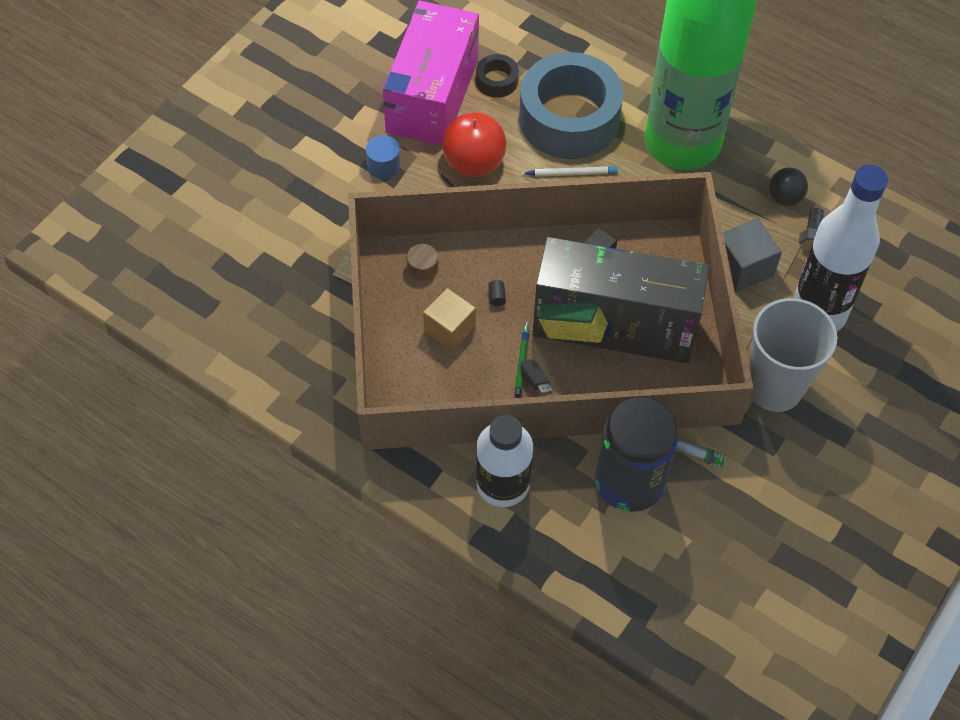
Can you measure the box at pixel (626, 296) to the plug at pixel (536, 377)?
0.4 feet.

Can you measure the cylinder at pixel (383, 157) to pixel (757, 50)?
4.3 feet.

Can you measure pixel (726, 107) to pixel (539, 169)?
0.7 feet.

